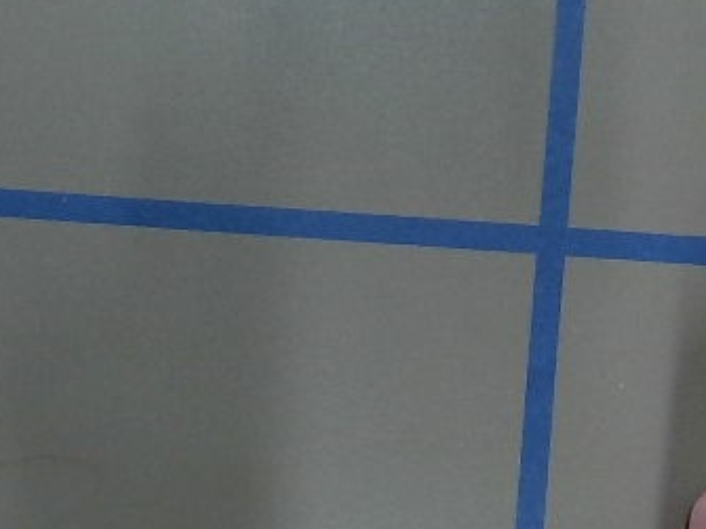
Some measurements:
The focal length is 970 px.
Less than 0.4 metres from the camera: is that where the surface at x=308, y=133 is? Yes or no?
Yes

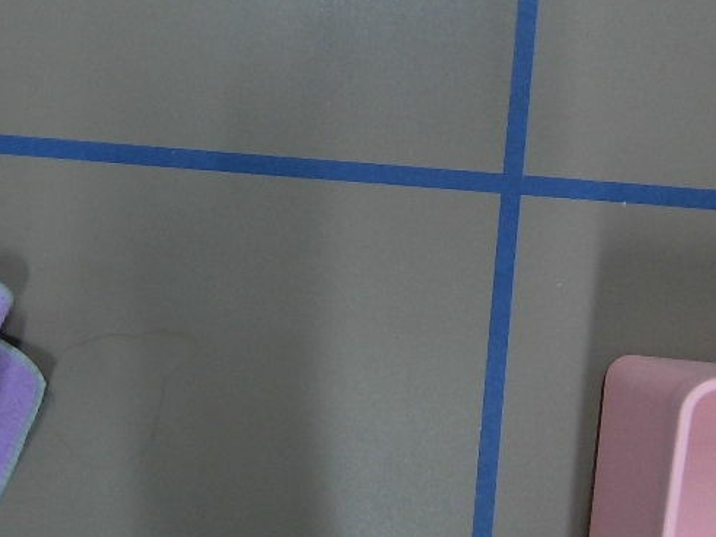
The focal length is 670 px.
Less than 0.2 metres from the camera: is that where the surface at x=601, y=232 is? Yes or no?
No

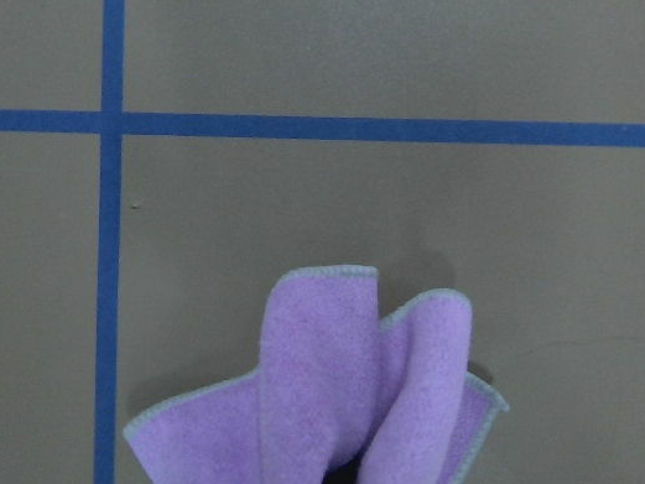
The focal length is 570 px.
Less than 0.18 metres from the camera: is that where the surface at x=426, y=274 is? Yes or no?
No

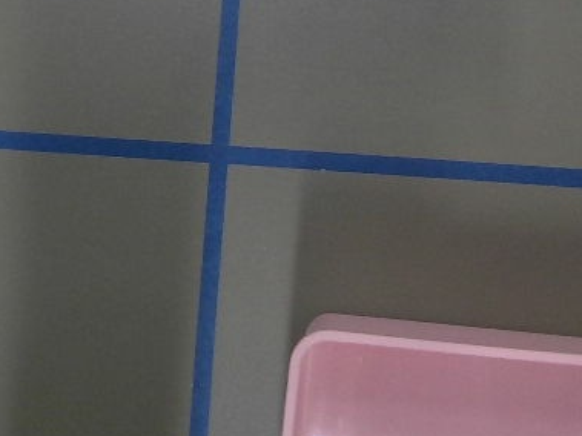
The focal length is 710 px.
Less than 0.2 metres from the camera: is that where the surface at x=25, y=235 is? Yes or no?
No

